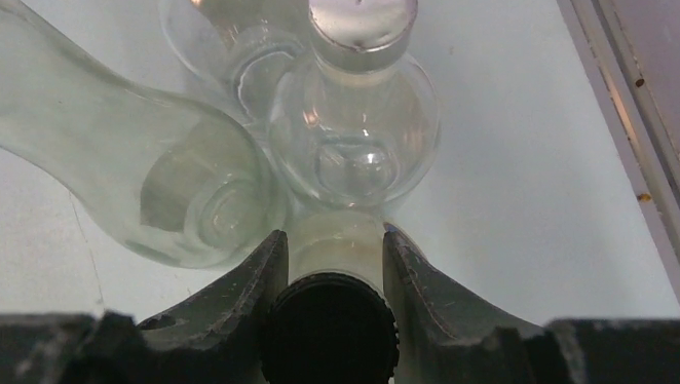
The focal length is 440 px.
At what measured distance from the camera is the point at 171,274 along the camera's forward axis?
1.129ft

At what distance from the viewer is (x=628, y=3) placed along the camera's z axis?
41.0 centimetres

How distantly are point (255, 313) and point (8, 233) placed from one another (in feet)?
1.19

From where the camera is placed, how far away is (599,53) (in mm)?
394

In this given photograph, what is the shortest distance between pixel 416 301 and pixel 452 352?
0.03m

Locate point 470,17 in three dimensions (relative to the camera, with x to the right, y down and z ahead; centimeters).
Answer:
(11.5, -15.3, 38.6)

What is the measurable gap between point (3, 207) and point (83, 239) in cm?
7.5

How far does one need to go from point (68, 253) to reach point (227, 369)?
34.2cm

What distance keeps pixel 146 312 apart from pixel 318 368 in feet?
0.96

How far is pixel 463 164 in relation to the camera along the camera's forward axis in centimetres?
35.9

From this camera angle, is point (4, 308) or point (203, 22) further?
point (4, 308)

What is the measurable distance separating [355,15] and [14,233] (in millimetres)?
358

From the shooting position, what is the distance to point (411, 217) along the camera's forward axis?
0.35 m

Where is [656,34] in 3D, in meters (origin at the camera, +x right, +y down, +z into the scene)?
(0.282, -0.141, 0.390)

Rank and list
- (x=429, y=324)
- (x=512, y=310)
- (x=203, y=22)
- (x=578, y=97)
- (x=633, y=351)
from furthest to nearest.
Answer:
(x=578, y=97), (x=512, y=310), (x=203, y=22), (x=429, y=324), (x=633, y=351)

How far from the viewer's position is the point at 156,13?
0.39 m

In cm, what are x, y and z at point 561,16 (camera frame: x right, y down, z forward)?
(19.4, -15.4, 38.5)

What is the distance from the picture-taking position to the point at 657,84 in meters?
0.40

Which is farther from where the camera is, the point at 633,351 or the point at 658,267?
the point at 658,267

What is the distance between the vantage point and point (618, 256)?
1.122ft

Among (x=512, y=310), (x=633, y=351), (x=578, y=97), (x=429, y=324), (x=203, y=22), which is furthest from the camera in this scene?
(x=578, y=97)

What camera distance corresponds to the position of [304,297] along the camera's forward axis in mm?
92
